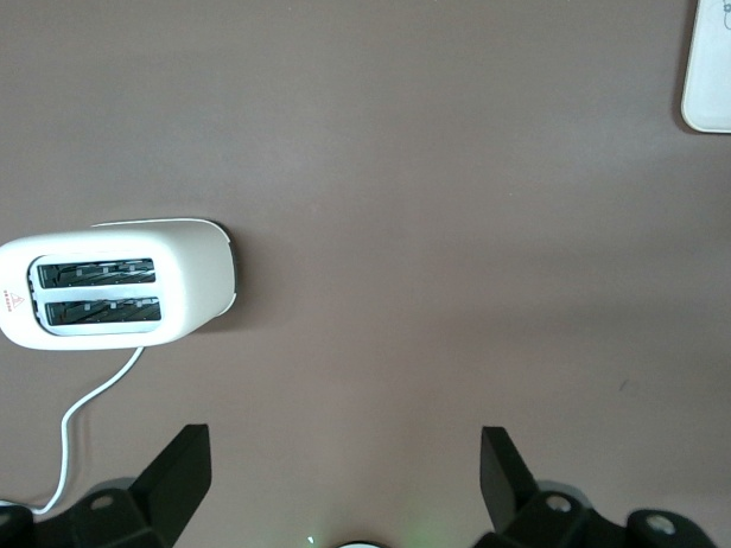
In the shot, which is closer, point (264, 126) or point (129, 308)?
point (129, 308)

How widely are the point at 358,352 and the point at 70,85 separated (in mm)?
521

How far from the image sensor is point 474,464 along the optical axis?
662 mm

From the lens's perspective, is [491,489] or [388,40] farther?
[388,40]

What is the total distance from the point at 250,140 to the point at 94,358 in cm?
39.0

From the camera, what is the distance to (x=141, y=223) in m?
0.614

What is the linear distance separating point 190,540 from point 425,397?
43.4 centimetres

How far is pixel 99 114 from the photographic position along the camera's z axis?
0.612 meters

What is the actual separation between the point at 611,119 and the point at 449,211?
0.234 m

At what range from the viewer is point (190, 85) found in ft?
1.967

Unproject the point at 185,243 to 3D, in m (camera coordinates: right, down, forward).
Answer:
(-0.204, -0.034, 0.527)

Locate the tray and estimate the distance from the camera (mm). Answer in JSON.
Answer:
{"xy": [720, 74], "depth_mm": 549}

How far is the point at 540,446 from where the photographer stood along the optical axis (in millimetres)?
652

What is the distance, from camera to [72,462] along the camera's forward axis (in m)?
0.698

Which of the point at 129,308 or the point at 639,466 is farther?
the point at 639,466

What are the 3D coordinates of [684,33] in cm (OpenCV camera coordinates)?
(39.0, -29.4, 55.4)

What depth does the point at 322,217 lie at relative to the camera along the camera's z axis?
0.617m

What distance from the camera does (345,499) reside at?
0.682 meters
